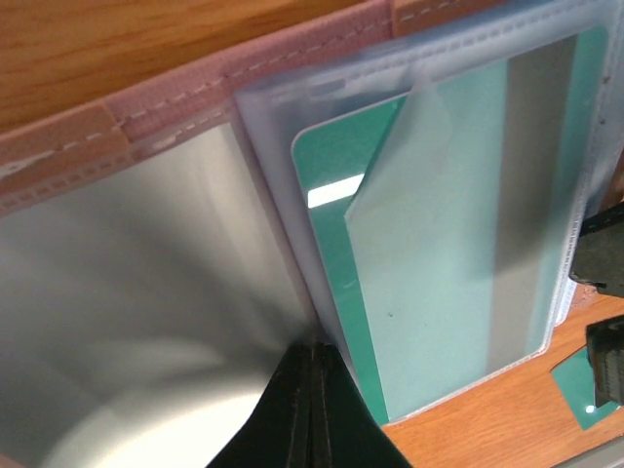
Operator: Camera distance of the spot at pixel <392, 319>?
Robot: 0.080 m
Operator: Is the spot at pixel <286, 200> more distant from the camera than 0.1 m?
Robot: no
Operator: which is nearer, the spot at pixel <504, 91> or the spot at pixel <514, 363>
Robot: the spot at pixel <504, 91>
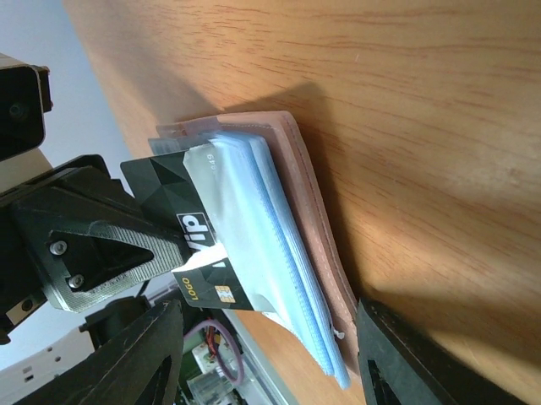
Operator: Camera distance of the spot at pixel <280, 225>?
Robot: 0.097 m
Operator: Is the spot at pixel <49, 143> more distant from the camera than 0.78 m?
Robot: no
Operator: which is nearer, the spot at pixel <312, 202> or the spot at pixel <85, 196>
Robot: the spot at pixel <312, 202>
